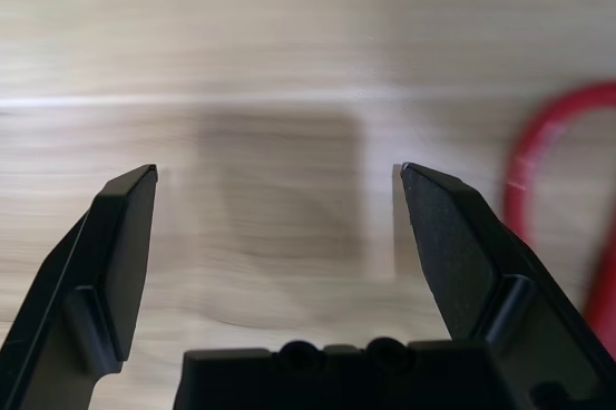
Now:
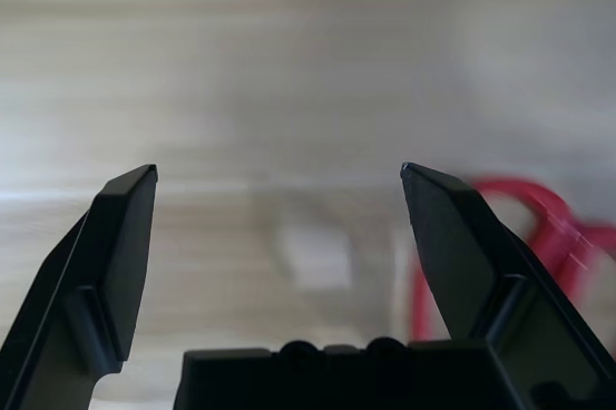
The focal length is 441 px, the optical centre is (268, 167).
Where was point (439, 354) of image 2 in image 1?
on the gripper
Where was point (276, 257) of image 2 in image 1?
hidden
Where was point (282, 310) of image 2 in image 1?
hidden
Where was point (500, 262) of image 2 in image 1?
on the gripper
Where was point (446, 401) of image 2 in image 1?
on the gripper
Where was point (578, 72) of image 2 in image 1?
out of view
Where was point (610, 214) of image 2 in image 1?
out of view
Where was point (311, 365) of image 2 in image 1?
on the gripper
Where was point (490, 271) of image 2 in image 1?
on the gripper
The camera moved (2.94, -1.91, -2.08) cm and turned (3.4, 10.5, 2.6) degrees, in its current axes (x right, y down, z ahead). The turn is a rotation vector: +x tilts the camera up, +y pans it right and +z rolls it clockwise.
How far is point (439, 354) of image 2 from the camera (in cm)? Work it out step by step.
Same point in image 1: it moves with the camera, so can't triangulate
Depth by eye ≈ 6.1 cm
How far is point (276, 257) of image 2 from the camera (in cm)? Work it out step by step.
Same point in image 1: hidden, so can't triangulate
Depth by eye ≈ 16.9 cm
